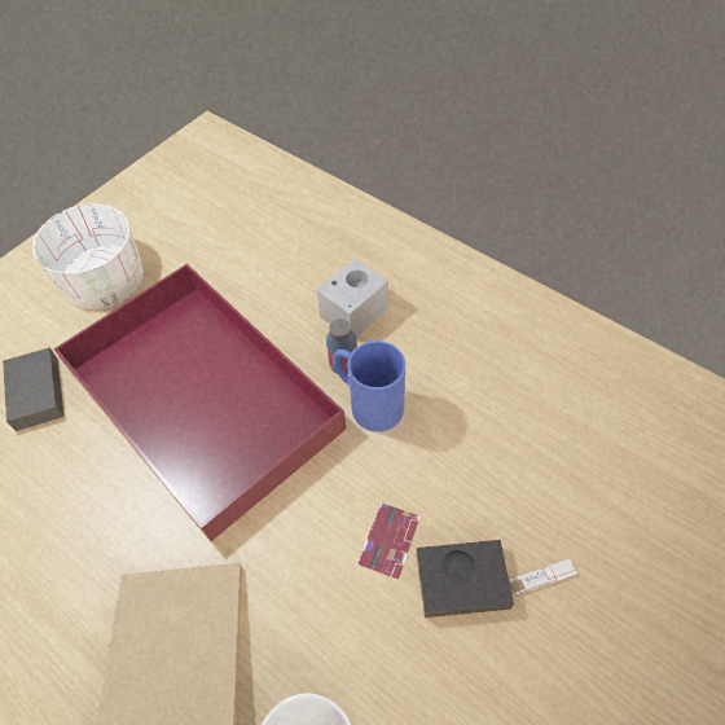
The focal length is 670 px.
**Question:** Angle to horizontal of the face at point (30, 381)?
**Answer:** 0 deg.

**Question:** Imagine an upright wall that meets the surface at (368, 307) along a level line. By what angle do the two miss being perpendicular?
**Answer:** 89 deg.

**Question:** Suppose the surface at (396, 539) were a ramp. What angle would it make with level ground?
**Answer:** 0 deg.

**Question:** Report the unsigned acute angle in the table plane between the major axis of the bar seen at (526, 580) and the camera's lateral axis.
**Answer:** 18 deg.

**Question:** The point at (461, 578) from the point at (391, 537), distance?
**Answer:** 0.100 m.

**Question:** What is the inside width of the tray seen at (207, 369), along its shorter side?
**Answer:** 0.224 m.

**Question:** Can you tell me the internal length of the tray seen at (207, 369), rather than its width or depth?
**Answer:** 0.358 m.

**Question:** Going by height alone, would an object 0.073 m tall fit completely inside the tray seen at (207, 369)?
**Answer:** No.

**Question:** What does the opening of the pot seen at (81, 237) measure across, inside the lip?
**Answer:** 0.142 m.

